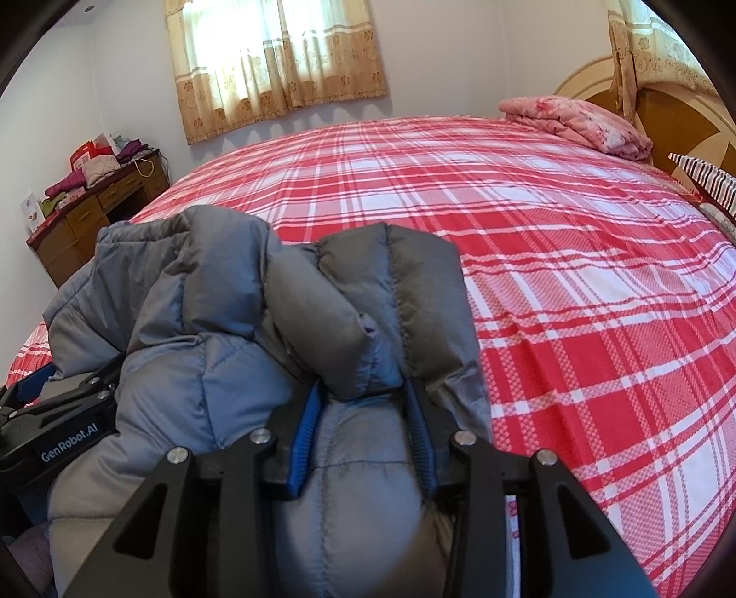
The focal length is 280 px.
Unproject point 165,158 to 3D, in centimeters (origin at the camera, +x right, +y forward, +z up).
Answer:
(-161.9, 167.9, 129.3)

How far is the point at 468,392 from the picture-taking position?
9.9 cm

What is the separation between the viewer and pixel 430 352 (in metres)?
0.106

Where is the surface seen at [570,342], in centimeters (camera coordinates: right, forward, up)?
(12.7, 13.3, -1.8)

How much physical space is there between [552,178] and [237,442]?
49.7 centimetres

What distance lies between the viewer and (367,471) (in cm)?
7.7

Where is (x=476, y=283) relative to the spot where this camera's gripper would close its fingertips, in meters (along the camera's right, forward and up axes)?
(0.081, 0.056, 0.057)

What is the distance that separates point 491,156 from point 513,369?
1.491 ft

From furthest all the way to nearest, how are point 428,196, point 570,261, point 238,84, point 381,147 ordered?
point 238,84 > point 381,147 > point 428,196 > point 570,261

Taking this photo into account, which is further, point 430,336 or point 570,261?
point 570,261

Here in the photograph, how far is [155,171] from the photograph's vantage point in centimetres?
159.1

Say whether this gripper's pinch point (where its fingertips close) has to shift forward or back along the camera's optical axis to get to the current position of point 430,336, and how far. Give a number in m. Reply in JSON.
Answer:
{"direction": "back", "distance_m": 0.022}

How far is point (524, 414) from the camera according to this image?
0.112 metres

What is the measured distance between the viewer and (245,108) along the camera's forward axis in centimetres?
149.5

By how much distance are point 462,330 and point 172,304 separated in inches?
4.82

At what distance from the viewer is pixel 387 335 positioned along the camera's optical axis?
0.106 m

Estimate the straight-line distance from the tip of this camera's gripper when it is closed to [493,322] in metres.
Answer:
0.089

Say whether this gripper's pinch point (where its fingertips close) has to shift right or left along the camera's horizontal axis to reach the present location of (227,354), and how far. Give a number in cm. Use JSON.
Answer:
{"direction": "left", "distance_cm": 5.1}

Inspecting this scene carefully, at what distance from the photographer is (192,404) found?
0.270 feet

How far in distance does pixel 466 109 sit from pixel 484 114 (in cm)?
15.1

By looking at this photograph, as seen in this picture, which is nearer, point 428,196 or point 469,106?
point 428,196

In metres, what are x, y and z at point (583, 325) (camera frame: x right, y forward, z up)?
(0.144, 0.139, -0.009)

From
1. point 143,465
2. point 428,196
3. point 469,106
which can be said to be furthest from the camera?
point 469,106

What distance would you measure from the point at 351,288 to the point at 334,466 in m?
0.068

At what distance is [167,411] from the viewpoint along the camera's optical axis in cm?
7.7

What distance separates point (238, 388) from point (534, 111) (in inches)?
48.88

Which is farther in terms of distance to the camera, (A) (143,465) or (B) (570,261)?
(B) (570,261)
